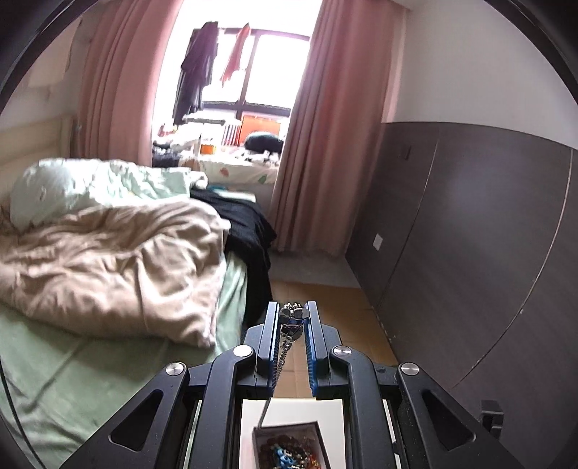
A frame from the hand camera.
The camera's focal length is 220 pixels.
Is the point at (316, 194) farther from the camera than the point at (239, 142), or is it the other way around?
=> the point at (239, 142)
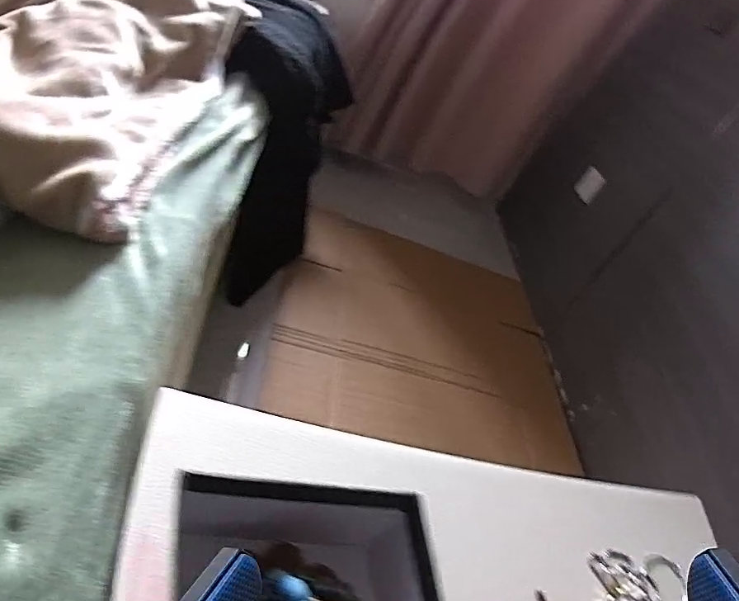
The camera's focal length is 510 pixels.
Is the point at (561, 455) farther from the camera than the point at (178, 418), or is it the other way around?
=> the point at (561, 455)
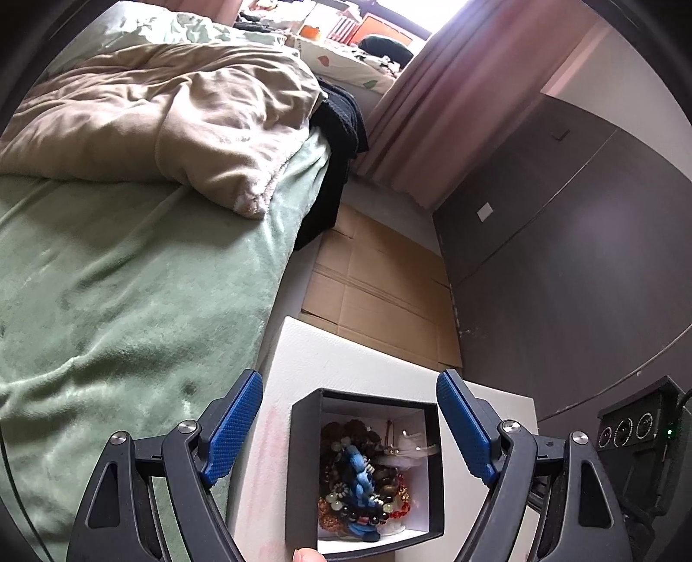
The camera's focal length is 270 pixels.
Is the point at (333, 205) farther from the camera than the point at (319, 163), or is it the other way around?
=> the point at (333, 205)
